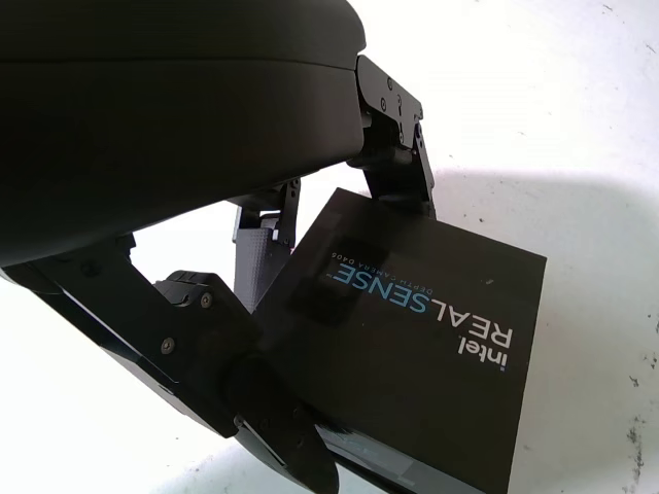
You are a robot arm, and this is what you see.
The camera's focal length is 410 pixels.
Estimate the distance that separates the surface at 634,74 and the surface at 559,202. Measure in centimeters.
Answer:
14.2 centimeters.
Which one is deeper in the image, the surface at 632,343 or the surface at 634,74?
Answer:
The surface at 634,74.
Pick the nearer of the surface at 171,436 and the surface at 559,202.
Answer:
The surface at 171,436.
Need depth of the surface at 560,433 from the camera. Measure in centimeters.
Answer:
22.3 centimeters.
Quick one: depth of the surface at 453,111? Measure in centimeters.
Answer:
28.2 centimeters.
Could you estimate how far the surface at 467,105 is from the camera? Measure in centimeters.
Answer:
28.5 centimeters.
